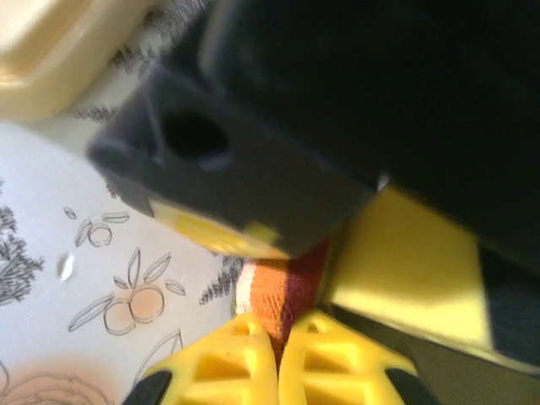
range point (41, 254) to the striped cuff at (283, 291) ... 6.6 centimeters
measured depth of the striped cuff at (283, 291) ... 8.4 centimeters
estimated depth of point (265, 289) ... 8.8 centimeters
camera range to point (65, 129) ... 9.2 centimeters
point (84, 251) depth (from camera) ... 9.3 centimeters
point (265, 289) to point (48, 185) straight line ... 6.6 centimeters
